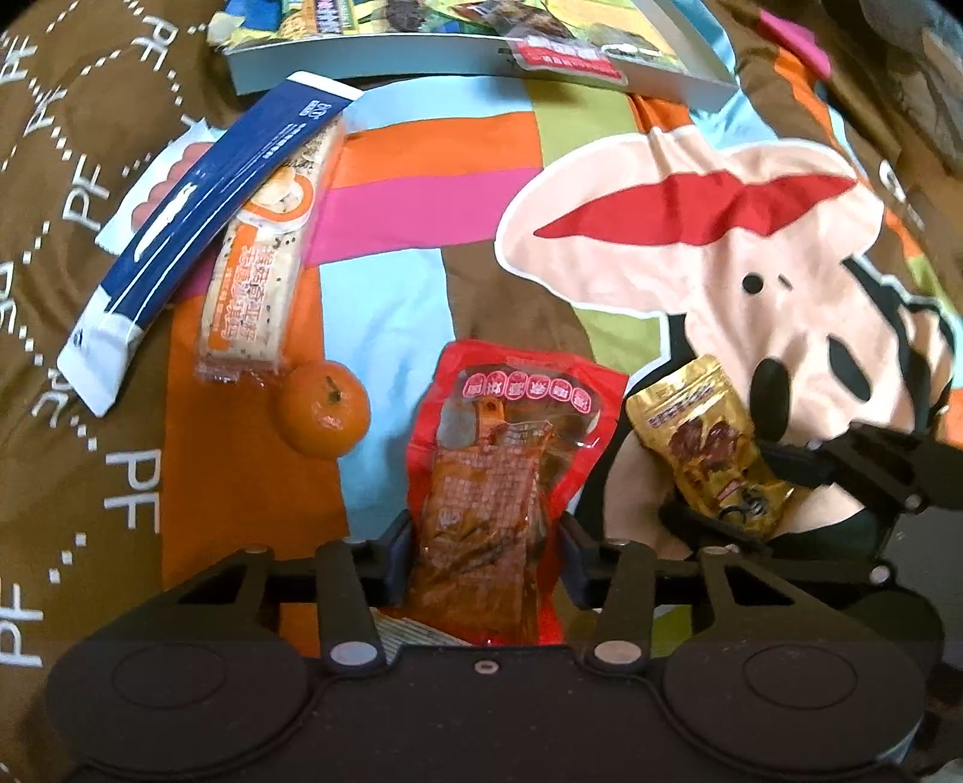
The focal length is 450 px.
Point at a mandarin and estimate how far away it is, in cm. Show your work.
Pixel: (324, 408)
Edges: (323, 360), (323, 459)
Apparent size = 459 - 360 = 99 px
Real size: about 3.6 cm
Distance = focal length * real size / apparent size = 450 * 3.6 / 99 = 16.4 cm
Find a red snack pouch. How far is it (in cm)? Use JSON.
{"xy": [512, 446], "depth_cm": 13.7}
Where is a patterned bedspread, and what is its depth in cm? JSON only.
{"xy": [691, 252], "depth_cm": 24.6}
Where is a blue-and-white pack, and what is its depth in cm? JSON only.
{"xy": [198, 223], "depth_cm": 13.6}
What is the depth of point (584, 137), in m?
0.229
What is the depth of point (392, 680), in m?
0.055
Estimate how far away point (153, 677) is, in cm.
4.3
